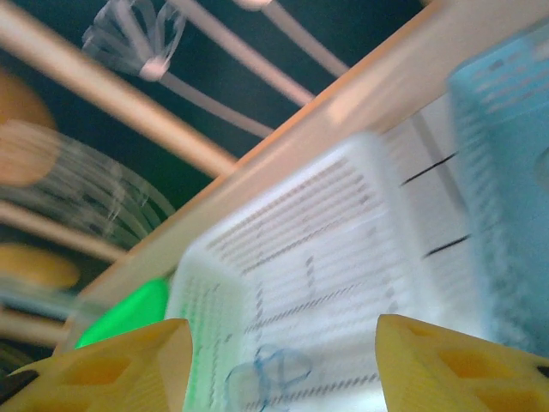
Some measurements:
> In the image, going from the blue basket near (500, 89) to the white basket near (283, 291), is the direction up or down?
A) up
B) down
B) down
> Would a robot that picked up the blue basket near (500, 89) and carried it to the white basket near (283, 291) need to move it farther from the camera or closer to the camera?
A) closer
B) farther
B) farther
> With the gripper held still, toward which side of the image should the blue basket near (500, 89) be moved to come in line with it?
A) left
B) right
A) left
